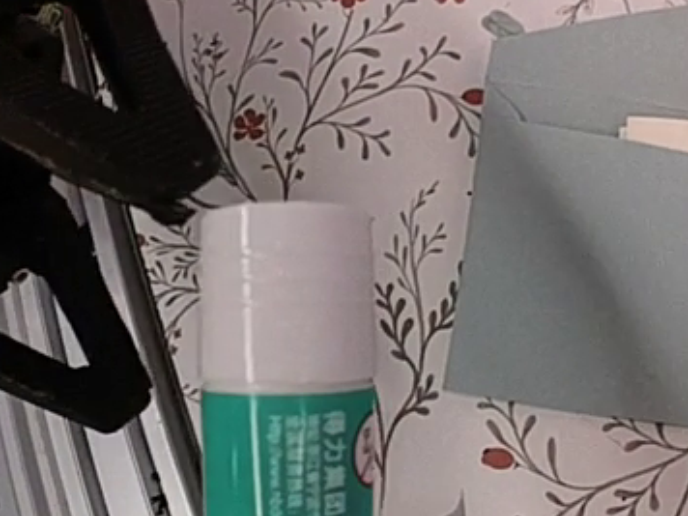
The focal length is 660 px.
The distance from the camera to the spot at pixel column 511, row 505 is 20.0 cm.
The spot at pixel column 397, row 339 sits 22.8 cm from the camera.
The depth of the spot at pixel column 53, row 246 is 16.0 cm.
